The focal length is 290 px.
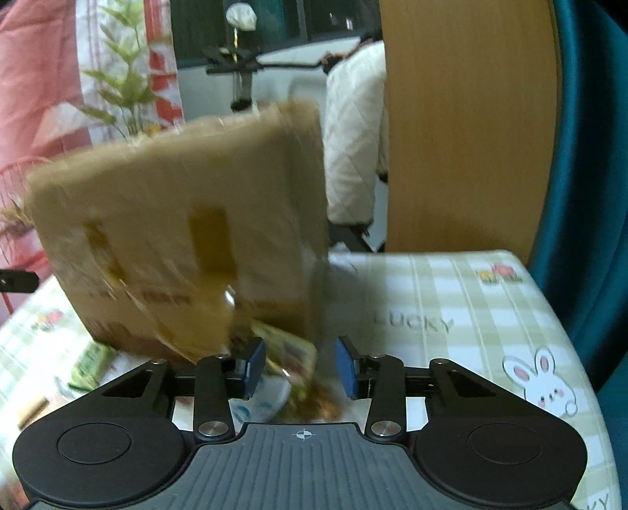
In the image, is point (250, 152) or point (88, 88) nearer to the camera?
point (250, 152)

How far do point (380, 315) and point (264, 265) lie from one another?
0.193 meters

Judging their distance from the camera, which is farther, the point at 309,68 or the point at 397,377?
the point at 309,68

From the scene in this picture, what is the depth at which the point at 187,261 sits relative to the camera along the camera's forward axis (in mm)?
211

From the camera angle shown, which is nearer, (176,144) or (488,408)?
(488,408)

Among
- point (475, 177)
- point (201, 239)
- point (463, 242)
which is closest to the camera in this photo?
point (201, 239)

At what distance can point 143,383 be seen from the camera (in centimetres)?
7.7

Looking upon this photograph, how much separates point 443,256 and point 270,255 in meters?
0.363

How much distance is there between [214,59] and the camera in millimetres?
1016

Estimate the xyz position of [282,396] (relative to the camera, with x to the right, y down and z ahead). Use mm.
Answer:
(-16, 96, 218)

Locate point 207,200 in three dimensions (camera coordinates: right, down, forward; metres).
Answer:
(-0.062, -0.048, 0.180)

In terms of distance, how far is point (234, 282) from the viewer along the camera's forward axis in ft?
0.709

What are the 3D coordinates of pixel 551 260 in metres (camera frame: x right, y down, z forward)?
(0.453, -0.024, 0.391)

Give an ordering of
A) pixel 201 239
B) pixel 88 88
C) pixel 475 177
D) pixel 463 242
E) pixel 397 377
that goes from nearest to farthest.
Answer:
pixel 397 377 < pixel 201 239 < pixel 475 177 < pixel 463 242 < pixel 88 88

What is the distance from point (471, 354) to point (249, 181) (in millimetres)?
277

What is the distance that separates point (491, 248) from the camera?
499 mm

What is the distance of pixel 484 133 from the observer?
403mm

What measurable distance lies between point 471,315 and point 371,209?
57.9 centimetres

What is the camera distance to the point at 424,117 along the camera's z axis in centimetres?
45.8

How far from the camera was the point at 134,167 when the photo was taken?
170mm

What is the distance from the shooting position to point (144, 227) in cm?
19.9

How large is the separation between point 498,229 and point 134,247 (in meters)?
0.582

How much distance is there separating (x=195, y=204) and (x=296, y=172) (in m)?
0.070
